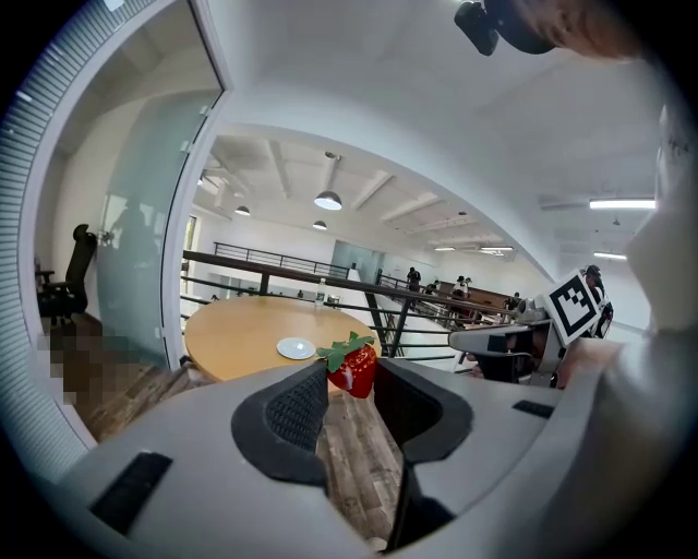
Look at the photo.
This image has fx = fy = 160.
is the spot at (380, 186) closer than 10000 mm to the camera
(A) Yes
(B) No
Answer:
A
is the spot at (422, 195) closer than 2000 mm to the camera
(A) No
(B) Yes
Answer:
A
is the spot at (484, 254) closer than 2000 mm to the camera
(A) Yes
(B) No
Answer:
B
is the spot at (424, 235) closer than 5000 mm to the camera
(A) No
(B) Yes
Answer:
A
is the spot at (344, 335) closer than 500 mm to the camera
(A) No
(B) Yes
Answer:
A
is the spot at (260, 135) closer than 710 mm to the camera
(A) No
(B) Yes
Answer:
A
